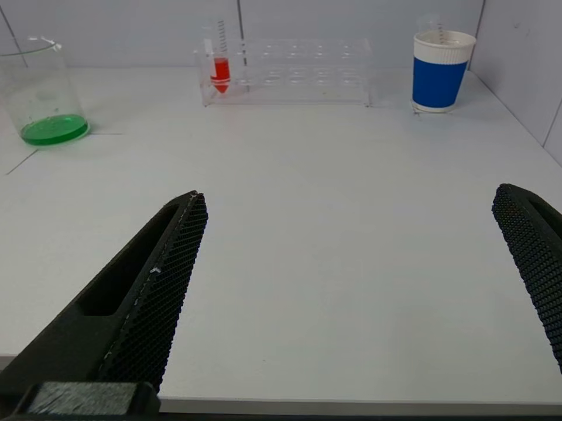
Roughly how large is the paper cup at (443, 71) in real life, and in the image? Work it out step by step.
Physical span ≈ 11.0 cm
Opposite edges: (442, 111), (445, 30)
Apparent span = √((445 - 442)² + (111 - 30)²) = 81 px
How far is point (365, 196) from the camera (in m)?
0.366
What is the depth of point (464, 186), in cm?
37.9
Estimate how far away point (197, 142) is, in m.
0.453
